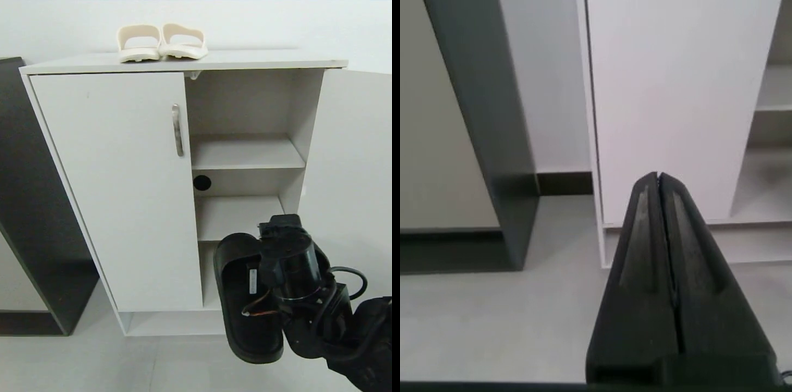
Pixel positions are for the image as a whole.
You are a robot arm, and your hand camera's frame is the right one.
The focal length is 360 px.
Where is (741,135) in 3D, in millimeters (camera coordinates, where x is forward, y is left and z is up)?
(548, -233, 97)

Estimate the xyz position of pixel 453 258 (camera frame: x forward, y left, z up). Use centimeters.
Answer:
(80.2, 30.6, -13.7)

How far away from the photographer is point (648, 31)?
457 mm

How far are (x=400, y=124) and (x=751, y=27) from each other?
1.715 feet

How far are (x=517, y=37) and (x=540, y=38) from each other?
4.6 cm

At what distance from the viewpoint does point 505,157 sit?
2.364ft

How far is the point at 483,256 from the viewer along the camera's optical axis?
31.42 inches

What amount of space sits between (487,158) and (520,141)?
0.205m

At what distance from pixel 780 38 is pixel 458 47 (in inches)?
24.27

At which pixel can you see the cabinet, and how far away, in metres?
(680, 98), 0.512 metres

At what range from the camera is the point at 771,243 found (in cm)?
76.0

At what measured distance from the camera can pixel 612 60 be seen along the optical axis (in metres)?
0.483

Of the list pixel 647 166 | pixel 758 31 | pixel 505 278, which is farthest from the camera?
pixel 505 278

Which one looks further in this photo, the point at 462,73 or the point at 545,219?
the point at 545,219

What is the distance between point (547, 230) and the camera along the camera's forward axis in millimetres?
890

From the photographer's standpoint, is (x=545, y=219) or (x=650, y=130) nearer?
(x=650, y=130)

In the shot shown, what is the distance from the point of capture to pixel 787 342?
24.55 inches

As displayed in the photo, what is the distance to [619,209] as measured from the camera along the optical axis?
655 millimetres
